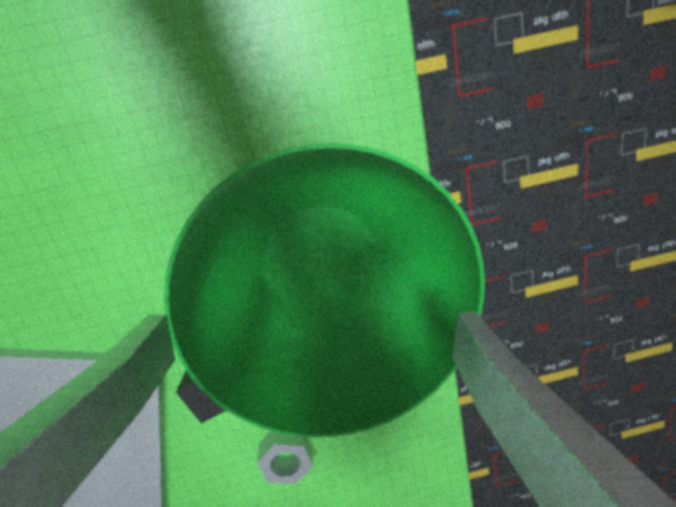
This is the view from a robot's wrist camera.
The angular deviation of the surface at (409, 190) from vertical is 24 deg.
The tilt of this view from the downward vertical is 19 deg.
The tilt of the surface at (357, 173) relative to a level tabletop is 55 deg.
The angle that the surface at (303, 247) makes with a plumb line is 90 deg.
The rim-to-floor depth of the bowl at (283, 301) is 7 cm.
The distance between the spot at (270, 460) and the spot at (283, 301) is 13 cm.
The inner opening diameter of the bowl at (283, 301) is 16 cm.
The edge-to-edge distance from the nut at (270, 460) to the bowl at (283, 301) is 7 cm.
